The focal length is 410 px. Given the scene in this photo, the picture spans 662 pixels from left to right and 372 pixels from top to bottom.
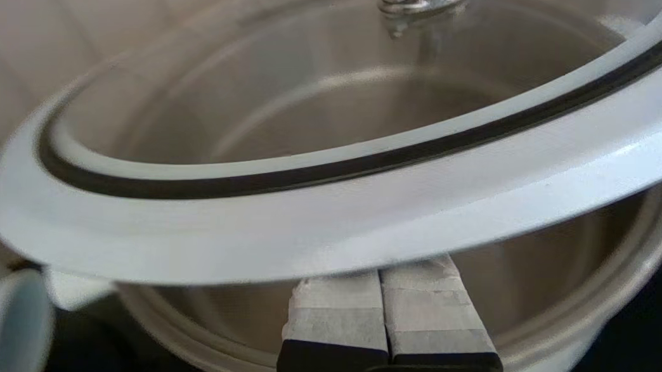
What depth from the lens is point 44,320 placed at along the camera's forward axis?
0.801 feet

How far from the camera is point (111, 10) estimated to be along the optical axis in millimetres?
350

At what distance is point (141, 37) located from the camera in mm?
372

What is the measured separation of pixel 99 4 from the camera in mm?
344

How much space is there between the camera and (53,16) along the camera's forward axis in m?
0.338

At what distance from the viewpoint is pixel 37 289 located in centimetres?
24.5

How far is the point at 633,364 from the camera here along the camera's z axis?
22.3 centimetres

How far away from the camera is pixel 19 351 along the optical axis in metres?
0.221

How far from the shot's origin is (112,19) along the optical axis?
1.165 ft
